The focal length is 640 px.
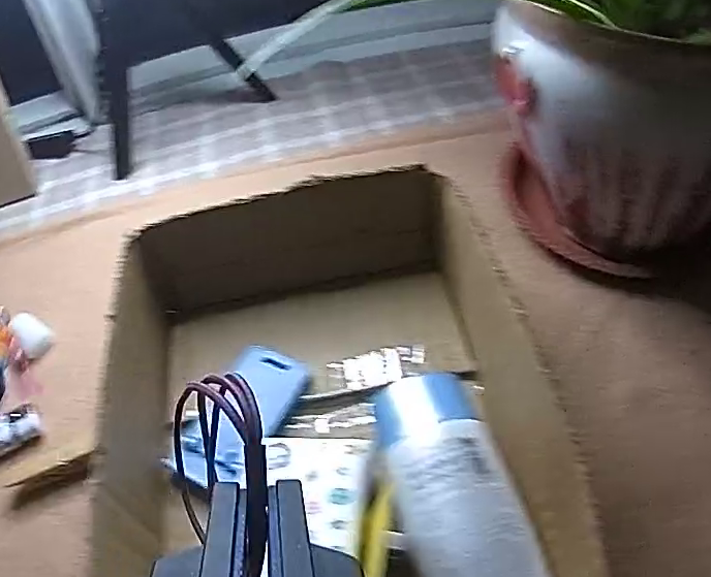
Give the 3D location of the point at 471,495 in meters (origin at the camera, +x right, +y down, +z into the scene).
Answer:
(0.046, 0.077, 0.230)

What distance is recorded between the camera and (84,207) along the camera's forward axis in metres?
0.460

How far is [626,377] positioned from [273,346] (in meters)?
0.183

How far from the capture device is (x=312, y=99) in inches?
20.67

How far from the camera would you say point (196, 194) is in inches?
17.44

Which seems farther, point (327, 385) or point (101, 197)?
point (101, 197)

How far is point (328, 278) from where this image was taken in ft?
1.172

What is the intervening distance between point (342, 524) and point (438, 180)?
6.98 inches

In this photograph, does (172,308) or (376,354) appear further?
(172,308)

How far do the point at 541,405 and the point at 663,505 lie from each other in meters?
0.087

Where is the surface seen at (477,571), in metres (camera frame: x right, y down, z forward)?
(0.046, 0.099, 0.210)

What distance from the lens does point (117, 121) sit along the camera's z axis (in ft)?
1.510

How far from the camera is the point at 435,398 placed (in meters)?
0.267

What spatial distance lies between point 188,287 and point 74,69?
12.06 inches

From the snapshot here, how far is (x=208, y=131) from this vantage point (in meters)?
0.511

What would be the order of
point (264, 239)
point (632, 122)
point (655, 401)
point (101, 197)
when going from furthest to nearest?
point (101, 197)
point (264, 239)
point (655, 401)
point (632, 122)

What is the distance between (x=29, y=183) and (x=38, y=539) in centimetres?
32.3

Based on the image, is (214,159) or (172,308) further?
(214,159)

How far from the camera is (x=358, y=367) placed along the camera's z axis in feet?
1.031

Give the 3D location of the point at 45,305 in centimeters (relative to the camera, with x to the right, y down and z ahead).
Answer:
(-20.2, 0.9, 38.5)

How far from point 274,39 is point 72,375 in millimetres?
391

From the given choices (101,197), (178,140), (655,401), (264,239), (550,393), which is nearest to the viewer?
(550,393)

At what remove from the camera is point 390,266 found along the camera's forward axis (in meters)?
0.359
